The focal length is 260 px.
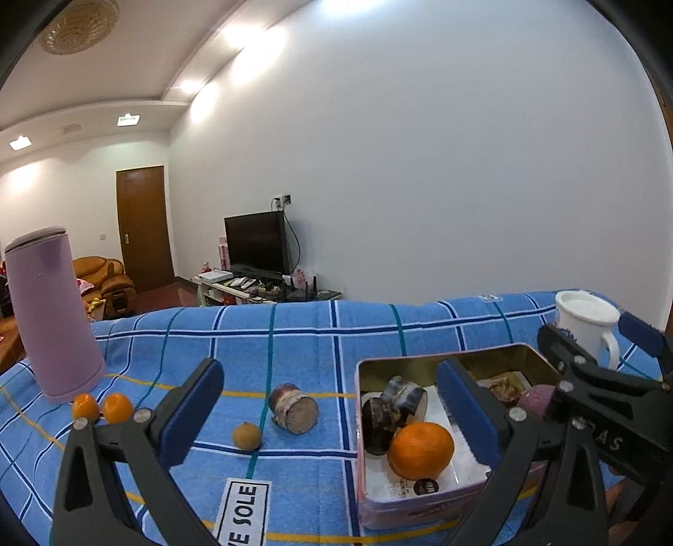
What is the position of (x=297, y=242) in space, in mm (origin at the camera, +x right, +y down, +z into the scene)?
(-227, -319, 1797)

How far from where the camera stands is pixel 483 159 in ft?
2.980

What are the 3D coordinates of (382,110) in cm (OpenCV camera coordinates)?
(28.9, -96.5, 114.0)

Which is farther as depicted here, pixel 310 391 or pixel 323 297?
pixel 323 297

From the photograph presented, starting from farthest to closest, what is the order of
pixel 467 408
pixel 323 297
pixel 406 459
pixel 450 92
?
pixel 323 297
pixel 450 92
pixel 406 459
pixel 467 408

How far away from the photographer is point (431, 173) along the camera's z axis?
1094 millimetres

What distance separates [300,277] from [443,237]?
91.9 cm

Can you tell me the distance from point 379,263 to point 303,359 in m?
1.195

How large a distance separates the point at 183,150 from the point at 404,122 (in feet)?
10.704

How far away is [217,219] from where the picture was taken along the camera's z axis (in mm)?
2506

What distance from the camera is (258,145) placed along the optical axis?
1.838m

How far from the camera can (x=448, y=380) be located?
0.092 metres

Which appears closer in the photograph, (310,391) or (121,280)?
(310,391)

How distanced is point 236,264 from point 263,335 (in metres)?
2.011

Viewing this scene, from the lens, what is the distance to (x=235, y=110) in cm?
193.3

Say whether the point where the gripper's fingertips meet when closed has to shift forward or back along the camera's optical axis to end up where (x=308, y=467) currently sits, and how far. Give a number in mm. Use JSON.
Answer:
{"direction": "forward", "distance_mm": 36}

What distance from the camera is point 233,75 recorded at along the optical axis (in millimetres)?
1856

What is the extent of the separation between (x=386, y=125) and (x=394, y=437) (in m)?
1.416

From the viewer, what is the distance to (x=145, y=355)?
0.290 meters

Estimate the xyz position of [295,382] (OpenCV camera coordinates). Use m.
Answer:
(-0.037, 0.105, 0.268)

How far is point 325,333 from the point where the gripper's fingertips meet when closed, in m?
0.175

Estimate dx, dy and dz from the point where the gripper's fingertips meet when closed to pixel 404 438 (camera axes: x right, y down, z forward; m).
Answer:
(0.054, 0.072, 0.023)

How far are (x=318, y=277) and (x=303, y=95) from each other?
1.318 metres

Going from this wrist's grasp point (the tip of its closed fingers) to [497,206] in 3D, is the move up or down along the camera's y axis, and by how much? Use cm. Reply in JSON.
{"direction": "up", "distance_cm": 40.0}

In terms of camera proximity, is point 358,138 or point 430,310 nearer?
point 430,310

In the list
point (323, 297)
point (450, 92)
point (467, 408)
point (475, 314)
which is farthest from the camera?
point (323, 297)

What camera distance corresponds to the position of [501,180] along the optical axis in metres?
0.883
